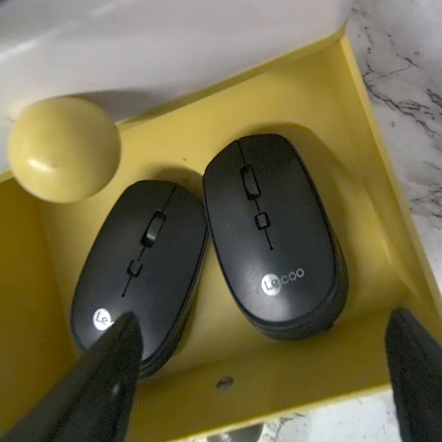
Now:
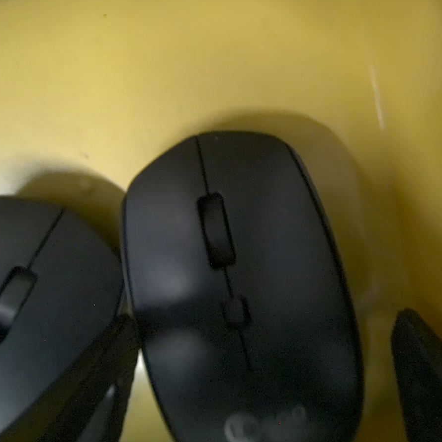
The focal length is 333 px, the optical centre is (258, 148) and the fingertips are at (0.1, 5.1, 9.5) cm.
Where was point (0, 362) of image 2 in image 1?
[151, 256]
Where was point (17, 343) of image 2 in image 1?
[158, 248]
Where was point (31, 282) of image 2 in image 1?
[163, 219]
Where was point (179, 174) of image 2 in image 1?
[230, 158]
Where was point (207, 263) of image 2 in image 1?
[246, 198]
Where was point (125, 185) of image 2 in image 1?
[203, 171]
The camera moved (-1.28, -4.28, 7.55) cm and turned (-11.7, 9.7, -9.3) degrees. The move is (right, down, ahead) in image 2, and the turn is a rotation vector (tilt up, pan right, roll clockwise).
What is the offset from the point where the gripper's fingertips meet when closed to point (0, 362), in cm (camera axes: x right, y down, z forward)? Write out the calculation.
Same point in image 1: (151, 256)
Lens distortion: small
Without the rotation = (151, 256) rotated by (11.7, -9.7, 9.3) degrees = (79, 166)
Parallax in y = 166 - 362 = -196 px
Pixels from centre = 166 - 148 = 18 px
Depth = (focal length * move down - pixels from centre * move ahead) / parallax = (333 * (-4.28) - 18 * 7.55) / (-196) = (-1425.24 - 135.9) / (-196) = -1561.14 / (-196) = 8.0 cm
Right of the camera: about -6.2 cm
Down from the camera: about 4.8 cm
Offset = (right, down, depth) - fingertips = (-6.2, 4.8, 8.0) - (0.1, 5.1, 9.5) = (-6.3, -0.3, -1.5) cm
Between the fingers? no
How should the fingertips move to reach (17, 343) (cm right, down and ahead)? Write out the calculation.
Same point in image 1: (158, 248)
Lens distortion: small
Without the rotation = (158, 248) rotated by (11.7, -9.7, 9.3) degrees = (87, 159)
Parallax in y = 159 - 343 = -184 px
Pixels from centre = 159 - 148 = 11 px
Depth = (focal length * move down - pixels from centre * move ahead) / parallax = (333 * (-4.28) - 11 * 7.55) / (-184) = (-1425.24 - 83.05) / (-184) = -1508.29 / (-184) = 8.2 cm
Right of the camera: about -5.9 cm
Down from the camera: about 4.5 cm
Offset = (right, down, depth) - fingertips = (-5.9, 4.5, 8.2) - (0.1, 5.1, 9.5) = (-6.0, -0.6, -1.3) cm
Between the fingers? no
